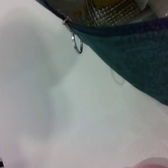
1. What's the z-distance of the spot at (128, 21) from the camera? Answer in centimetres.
25.0 centimetres
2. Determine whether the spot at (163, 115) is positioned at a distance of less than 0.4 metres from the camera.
Yes
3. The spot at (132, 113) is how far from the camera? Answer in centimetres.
23.9 centimetres
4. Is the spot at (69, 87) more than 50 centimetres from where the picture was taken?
No
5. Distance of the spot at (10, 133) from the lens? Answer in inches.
11.1 inches
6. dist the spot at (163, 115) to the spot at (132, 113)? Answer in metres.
0.033 metres
